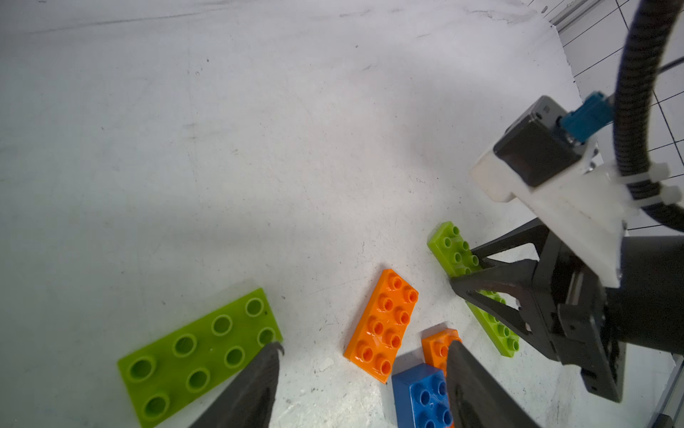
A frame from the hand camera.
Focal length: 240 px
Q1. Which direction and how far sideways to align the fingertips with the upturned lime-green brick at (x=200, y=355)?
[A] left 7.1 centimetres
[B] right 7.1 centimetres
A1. [A] left 7.1 centimetres

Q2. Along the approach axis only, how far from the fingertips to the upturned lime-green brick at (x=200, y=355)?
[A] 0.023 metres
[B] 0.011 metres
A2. [B] 0.011 metres

